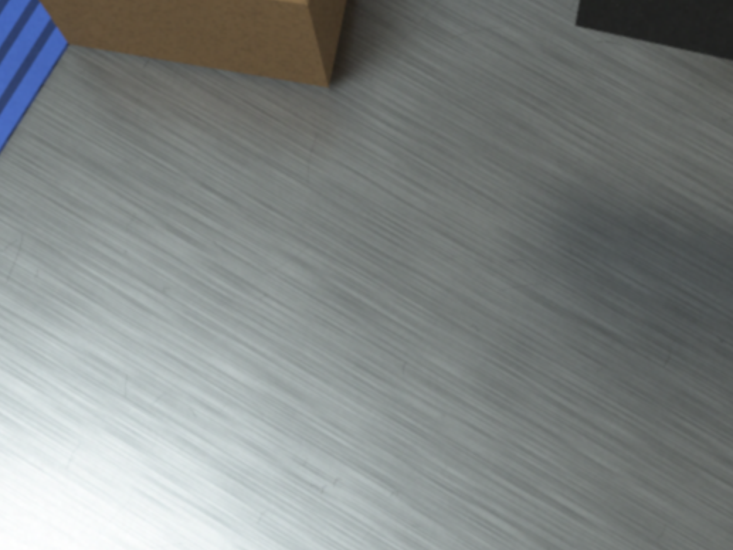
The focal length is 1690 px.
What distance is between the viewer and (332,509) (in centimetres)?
62.1

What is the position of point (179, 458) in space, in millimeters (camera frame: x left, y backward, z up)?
(69, -628, -68)

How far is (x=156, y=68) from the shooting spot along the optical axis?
2.170ft

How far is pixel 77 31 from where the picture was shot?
2.117ft

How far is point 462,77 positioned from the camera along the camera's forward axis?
653 mm

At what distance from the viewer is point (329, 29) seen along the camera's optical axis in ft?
2.062

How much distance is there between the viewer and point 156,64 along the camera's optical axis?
2.171ft

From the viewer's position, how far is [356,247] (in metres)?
0.642

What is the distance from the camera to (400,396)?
628 millimetres

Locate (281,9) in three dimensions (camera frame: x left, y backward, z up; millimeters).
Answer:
(29, -577, 91)

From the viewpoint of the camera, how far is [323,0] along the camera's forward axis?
1.976 ft

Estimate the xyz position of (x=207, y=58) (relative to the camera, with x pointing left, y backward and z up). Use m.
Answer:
(0.060, -0.647, 0.082)
